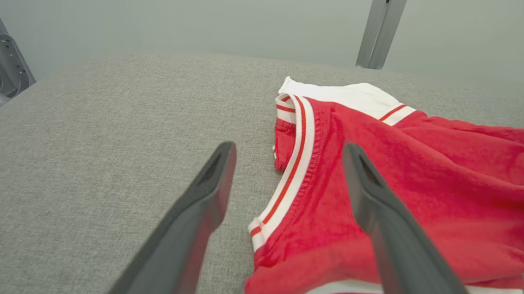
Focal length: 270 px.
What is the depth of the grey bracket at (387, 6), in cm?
62.4
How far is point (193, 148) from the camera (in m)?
0.231
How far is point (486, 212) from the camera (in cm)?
18.7
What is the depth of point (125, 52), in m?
0.390
